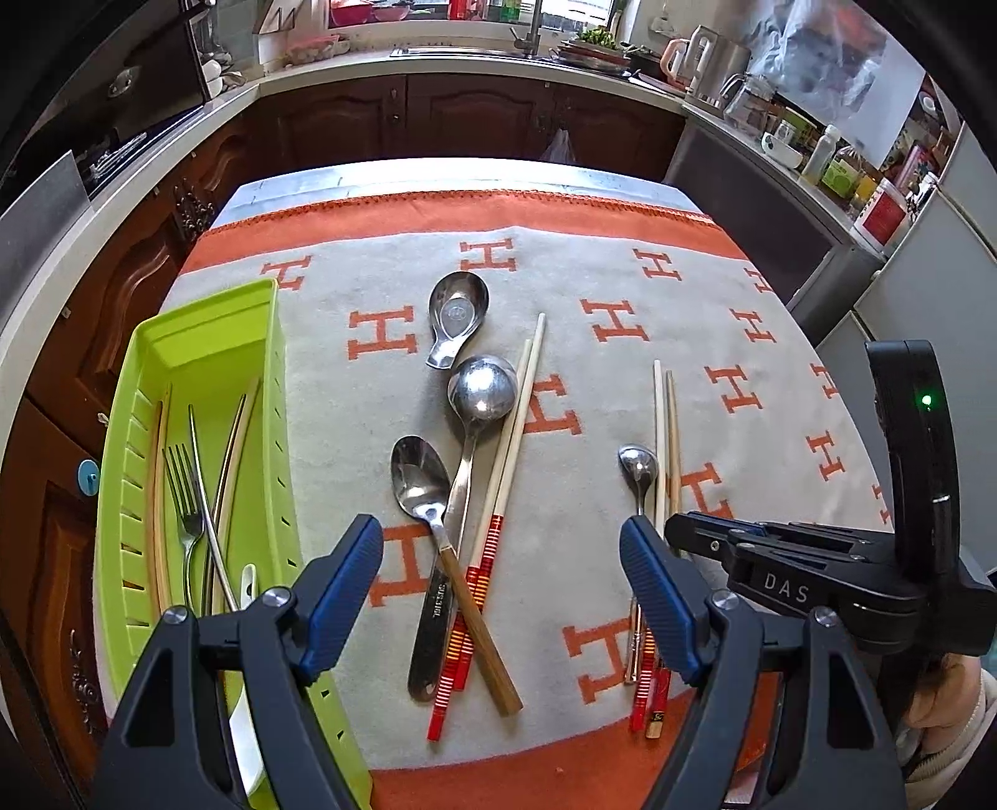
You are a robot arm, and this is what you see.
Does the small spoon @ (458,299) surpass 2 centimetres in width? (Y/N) Y
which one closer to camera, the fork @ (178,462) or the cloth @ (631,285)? the fork
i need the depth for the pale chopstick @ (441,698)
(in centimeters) 14.0 centimetres
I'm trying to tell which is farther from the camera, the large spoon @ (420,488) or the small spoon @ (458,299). the small spoon
